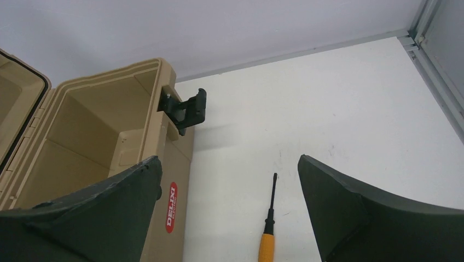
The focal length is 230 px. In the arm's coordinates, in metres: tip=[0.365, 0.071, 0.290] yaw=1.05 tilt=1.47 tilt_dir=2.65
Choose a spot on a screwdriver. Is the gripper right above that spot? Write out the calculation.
Screwdriver: pixel (266, 245)
Going straight down, the gripper lands at: (280, 234)
Gap right in the image ~ -0.020 m
Gap up in the image ~ -0.018 m
Image right, in the arm's axes = (cos(yaw), sin(yaw)) = (cos(1.05), sin(1.05)) = (0.498, 0.867)
Image up, in the arm's axes = (-sin(yaw), cos(yaw)) = (-0.867, 0.498)
Move = gap right * image right + gap up * image up = -0.020 * (0.498, 0.867) + (-0.018) * (-0.867, 0.498) = (0.006, -0.026) m
Goal = tip + move = (0.365, 0.071) + (0.006, -0.026) = (0.371, 0.045) m
Length of the move = sqrt(0.006**2 + (-0.026)**2) = 0.027 m
Lined up (within 0.02 m)? 0.027 >= 0.02, so no
